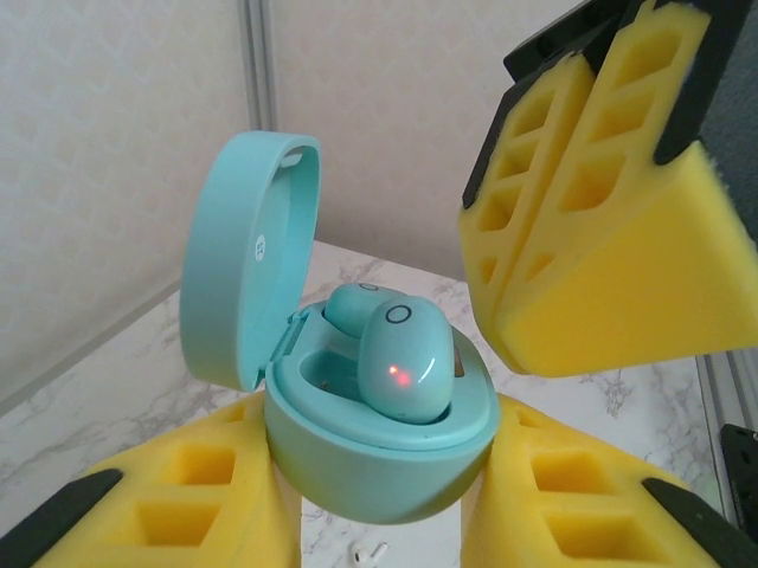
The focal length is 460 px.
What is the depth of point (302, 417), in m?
0.064
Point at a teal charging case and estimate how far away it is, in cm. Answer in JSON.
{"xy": [372, 468], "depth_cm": 6.0}
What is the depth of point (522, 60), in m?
0.130
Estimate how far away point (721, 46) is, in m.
0.062
